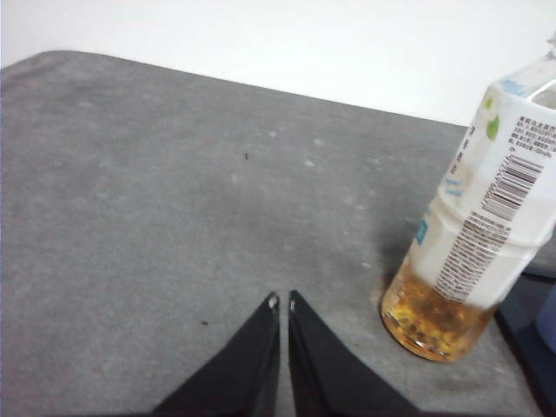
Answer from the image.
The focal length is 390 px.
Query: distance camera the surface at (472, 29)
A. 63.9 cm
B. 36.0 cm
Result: A.
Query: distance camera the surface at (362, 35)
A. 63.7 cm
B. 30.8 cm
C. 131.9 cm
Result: A.
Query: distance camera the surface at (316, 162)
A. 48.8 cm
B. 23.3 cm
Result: A.
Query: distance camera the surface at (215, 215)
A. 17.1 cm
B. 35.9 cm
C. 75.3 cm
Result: B.
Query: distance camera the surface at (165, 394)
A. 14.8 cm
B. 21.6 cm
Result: B.
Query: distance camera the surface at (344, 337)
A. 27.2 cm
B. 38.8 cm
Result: A.
